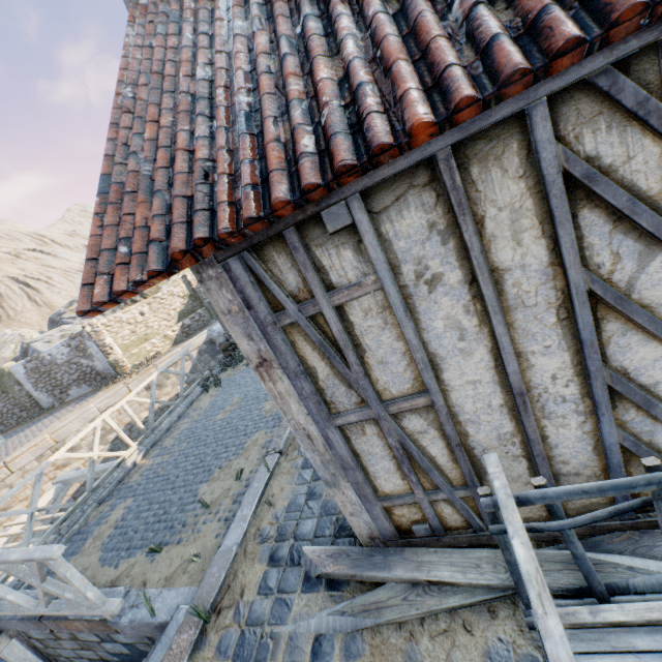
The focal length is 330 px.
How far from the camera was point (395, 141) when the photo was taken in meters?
1.50

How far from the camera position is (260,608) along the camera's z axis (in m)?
3.05

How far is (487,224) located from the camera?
170cm

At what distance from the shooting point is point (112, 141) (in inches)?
118

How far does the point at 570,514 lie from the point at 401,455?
4.21 ft

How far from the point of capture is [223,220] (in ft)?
6.05

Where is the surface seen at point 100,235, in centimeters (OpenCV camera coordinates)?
(-179, -74, 257)

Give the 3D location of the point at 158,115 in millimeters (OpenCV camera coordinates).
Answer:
(-1435, -1797, 2758)

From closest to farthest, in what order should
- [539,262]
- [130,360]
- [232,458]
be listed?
1. [539,262]
2. [232,458]
3. [130,360]

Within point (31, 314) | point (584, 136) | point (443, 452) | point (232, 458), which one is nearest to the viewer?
point (584, 136)

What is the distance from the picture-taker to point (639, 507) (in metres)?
1.78

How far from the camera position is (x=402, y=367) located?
2.17m

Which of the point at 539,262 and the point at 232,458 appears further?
the point at 232,458

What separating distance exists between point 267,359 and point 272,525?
8.43 ft

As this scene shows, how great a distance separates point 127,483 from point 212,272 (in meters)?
6.33

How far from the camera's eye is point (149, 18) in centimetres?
352

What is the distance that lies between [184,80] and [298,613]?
14.9 feet

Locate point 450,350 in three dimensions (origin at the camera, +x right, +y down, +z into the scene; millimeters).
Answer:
(738, 118, 2045)

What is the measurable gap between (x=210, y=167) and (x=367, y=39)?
3.84 ft

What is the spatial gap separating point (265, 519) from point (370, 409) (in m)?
2.62

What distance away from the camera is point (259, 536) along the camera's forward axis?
3812 millimetres

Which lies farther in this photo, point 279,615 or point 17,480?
point 17,480

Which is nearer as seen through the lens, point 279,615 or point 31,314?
point 279,615
